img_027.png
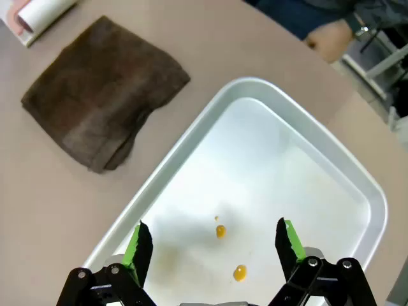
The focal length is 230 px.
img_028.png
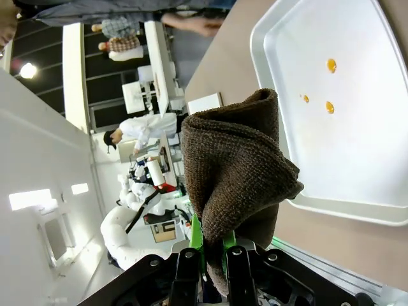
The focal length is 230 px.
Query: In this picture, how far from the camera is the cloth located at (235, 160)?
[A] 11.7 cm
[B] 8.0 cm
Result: A
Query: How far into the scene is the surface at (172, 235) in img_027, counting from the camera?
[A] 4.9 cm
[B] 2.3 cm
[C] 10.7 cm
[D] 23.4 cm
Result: D
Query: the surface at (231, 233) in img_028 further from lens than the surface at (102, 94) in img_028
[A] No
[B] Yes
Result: A
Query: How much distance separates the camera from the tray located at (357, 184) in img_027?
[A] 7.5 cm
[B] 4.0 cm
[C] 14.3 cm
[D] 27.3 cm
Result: D
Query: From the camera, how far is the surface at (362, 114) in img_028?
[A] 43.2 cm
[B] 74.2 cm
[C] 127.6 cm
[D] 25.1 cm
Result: D
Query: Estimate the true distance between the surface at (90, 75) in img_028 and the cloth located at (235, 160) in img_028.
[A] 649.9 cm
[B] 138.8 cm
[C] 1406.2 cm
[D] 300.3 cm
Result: A
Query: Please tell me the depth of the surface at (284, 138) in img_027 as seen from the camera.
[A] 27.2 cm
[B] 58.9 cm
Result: A
